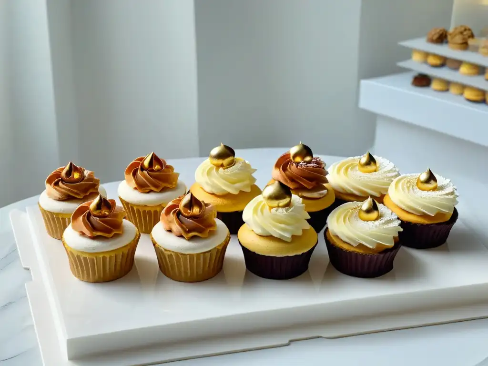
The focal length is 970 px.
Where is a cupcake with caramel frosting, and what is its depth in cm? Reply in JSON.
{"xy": [189, 240], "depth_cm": 85.8}
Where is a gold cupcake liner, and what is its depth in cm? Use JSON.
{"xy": [190, 263], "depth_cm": 85.1}
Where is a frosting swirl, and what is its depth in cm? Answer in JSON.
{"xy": [364, 228], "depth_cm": 86.5}
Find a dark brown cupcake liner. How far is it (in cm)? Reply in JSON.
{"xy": [277, 264], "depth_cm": 85.6}
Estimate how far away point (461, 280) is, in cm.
86.3
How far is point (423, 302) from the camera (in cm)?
85.4
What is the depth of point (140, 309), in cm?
81.6
